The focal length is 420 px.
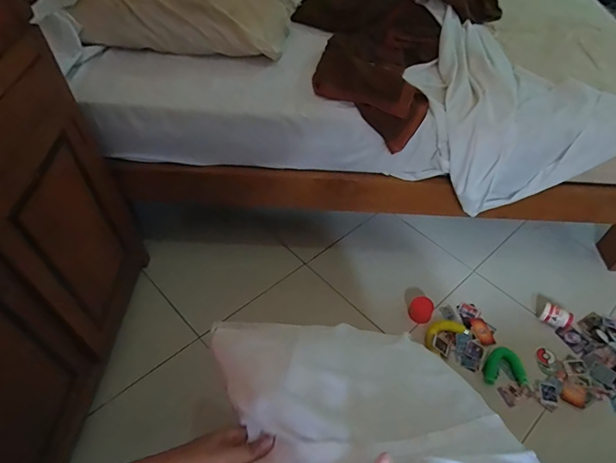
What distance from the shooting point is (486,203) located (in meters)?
1.124

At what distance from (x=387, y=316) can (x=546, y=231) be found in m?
0.733

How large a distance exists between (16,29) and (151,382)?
0.845 m

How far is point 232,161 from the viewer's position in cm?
122.6

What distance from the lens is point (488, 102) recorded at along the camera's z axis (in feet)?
3.524

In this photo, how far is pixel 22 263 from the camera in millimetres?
822

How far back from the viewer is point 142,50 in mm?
1242

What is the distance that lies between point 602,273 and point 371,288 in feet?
2.753

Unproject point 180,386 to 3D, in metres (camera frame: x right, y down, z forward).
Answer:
(-0.347, 0.429, 1.154)

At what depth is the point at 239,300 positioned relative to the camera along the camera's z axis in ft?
4.918

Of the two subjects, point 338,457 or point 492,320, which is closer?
point 338,457

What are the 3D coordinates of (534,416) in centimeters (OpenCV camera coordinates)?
(61.6, 50.3, 105.0)

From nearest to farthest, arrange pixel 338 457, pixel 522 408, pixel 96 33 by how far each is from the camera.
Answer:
pixel 338 457 < pixel 522 408 < pixel 96 33

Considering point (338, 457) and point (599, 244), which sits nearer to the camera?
point (338, 457)

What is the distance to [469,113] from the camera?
3.484 ft

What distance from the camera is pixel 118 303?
120.0 cm

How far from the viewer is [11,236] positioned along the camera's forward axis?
78.9 cm

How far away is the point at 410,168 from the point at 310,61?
0.414m

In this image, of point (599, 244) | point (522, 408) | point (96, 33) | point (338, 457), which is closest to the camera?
point (338, 457)

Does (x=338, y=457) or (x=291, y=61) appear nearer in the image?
(x=338, y=457)

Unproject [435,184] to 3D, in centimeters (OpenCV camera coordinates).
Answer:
(36.2, -13.2, 115.9)

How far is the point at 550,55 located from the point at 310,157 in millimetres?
938

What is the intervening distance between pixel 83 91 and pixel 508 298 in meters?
1.371
